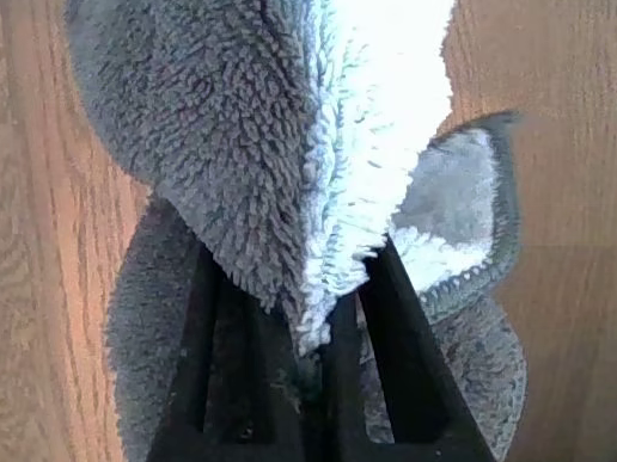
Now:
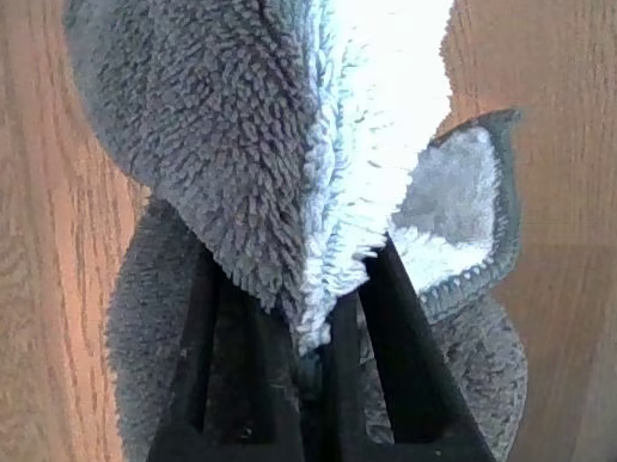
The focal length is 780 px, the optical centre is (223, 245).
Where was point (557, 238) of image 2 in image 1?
[560, 239]
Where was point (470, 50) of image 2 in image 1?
[472, 51]
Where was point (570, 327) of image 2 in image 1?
[573, 328]
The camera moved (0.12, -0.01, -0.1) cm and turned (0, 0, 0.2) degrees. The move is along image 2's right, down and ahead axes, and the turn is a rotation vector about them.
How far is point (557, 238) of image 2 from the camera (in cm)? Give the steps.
Match in image 1: (560, 239)
Lens distortion: small
With the camera's turn undone = (560, 239) rotated by (0, 0, -0.2) degrees = (560, 238)
Shift in x = 560 - 557 = 3 px, too small to triangulate
Depth by eye ≈ 48.1 cm
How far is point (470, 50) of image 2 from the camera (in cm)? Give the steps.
Match in image 1: (472, 51)
Lens distortion: small
With the camera's turn undone = (472, 51) rotated by (0, 0, -0.2) degrees = (471, 50)
Shift in x = 471 - 470 = 1 px, too small to triangulate
Depth by eye ≈ 43.6 cm
